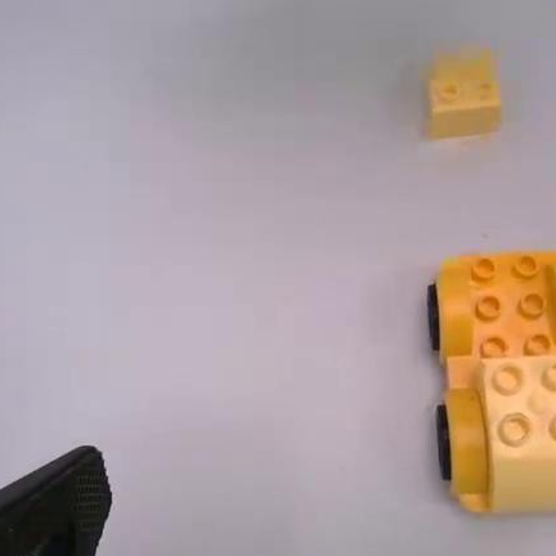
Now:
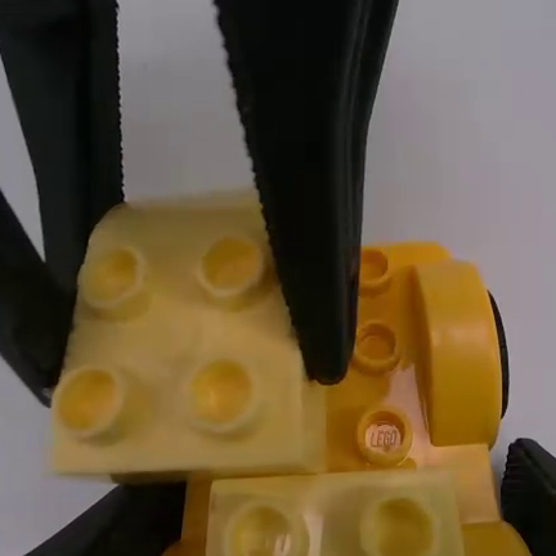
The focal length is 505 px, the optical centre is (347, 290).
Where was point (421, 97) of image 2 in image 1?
[536, 154]
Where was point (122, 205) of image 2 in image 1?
moved
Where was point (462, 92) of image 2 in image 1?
out of view
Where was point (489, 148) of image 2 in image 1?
out of view
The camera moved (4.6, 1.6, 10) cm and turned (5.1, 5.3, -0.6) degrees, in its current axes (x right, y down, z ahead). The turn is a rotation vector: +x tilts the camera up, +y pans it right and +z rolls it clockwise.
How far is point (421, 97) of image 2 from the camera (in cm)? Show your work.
In image 1: (536, 154)
Lens distortion: small
With the camera's turn undone = (536, 154) rotated by (-5.1, -5.3, 0.6) degrees = (482, 206)
Disparity in y = 206 - 97 = 109 px
Pixels from centre = 206 - 290 = -84 px
Depth = (focal length * move down - pixels from centre * move ahead) / disparity = (505 * 1.6 - (-84) * 10) / 109 = (808 - (-840)) / 109 = 1648 / 109 = 15.1 cm
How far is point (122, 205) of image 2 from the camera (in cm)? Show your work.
In image 1: it moved, so can't triangulate
Estimated depth ~ 7.7 cm
